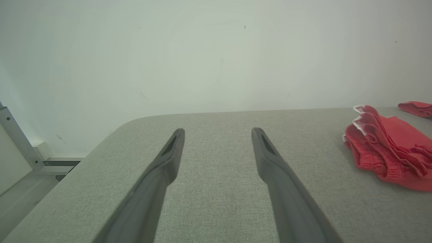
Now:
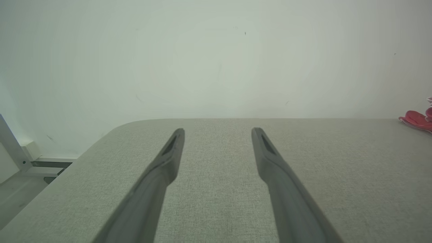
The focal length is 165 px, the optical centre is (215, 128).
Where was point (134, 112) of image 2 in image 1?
[139, 109]
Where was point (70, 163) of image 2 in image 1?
[78, 162]
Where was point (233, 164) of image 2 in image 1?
[236, 152]
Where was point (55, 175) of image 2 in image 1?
[66, 173]
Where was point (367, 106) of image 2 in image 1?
[369, 95]
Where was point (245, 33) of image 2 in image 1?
[244, 26]
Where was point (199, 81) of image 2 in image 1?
[201, 76]
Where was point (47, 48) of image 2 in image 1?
[53, 50]
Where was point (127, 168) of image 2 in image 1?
[137, 160]
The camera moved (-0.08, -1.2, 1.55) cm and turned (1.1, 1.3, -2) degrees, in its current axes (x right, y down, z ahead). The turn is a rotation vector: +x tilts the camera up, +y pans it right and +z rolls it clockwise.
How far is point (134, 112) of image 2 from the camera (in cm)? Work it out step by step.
Same point in image 1: (139, 109)
Lens distortion: small
Corrected for the turn = (139, 109) rotated by (-1.1, -1.3, 2) degrees = (135, 109)
Disparity in y = 109 - 112 = -3 px, too small to triangulate
Estimated depth: about 69.0 cm
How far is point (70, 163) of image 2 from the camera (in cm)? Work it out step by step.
Same point in image 1: (78, 162)
Lens distortion: too large to triangulate
Estimated depth: about 78.6 cm
